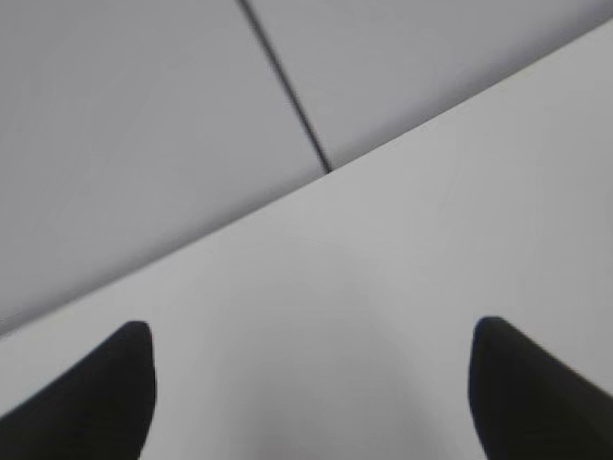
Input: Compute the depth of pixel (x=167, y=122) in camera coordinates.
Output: 38.5 cm
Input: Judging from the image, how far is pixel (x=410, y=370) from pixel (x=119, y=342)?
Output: 26.4 cm
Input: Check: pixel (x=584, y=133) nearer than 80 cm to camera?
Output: Yes
